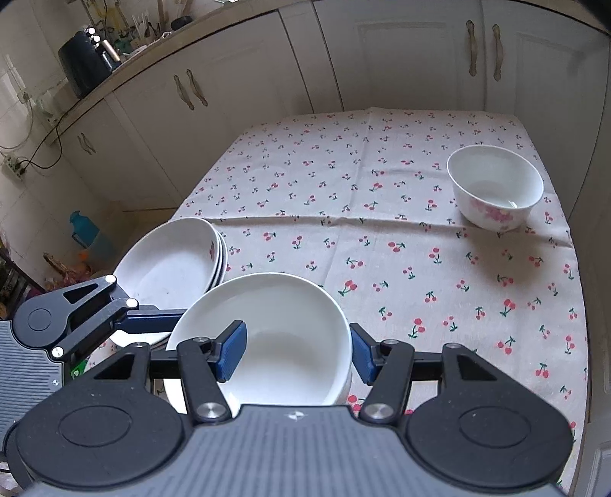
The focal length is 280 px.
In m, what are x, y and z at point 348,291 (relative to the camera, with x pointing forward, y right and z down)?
(0.259, 0.049, 0.027)

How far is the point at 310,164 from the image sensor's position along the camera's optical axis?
406 mm

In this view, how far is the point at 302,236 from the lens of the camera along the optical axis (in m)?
0.32

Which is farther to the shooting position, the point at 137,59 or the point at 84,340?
the point at 137,59

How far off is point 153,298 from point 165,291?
0.02 metres

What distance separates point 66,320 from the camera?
127 mm

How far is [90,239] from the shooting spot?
132.3 cm

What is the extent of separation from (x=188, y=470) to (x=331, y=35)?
0.74 metres

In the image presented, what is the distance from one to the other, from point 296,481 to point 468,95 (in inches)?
29.96

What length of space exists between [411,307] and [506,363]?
0.10 metres

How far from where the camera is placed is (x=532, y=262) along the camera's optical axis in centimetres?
20.4

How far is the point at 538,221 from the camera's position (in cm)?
22.7

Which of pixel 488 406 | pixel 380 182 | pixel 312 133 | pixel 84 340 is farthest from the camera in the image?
pixel 312 133

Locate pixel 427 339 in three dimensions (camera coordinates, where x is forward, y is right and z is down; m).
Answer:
(0.207, 0.107, 0.062)

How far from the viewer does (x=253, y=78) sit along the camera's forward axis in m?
0.66

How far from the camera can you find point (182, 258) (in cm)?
35.7

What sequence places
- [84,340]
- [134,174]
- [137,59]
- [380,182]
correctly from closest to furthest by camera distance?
[84,340] → [380,182] → [137,59] → [134,174]

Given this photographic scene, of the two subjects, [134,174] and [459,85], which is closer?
[459,85]

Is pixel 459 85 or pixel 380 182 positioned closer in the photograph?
pixel 380 182

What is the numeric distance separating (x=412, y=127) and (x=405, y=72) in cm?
27.6

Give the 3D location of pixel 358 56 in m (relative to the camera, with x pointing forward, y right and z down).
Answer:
(0.533, 0.147, -0.483)

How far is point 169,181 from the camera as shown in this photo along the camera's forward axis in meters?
1.17

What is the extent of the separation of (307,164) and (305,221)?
0.13m
